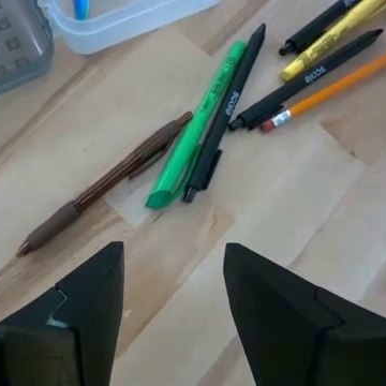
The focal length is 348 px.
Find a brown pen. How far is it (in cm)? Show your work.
Location: (108, 183)
Edge pixels: (17, 255), (191, 117)
Span in pixels = √((191 − 17)² + (255 − 117)²) = 222 px
Physical span ≈ 14.5 cm
Distance from the camera = focal length × physical span ÷ span in pixels = 348 × 14.5 ÷ 222 = 22.7 cm
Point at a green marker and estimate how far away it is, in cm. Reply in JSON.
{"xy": [200, 122], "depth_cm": 23.3}
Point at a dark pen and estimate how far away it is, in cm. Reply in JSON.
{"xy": [227, 107], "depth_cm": 23.6}
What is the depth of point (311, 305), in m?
0.066
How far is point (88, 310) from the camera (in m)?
0.064
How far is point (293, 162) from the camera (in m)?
0.240
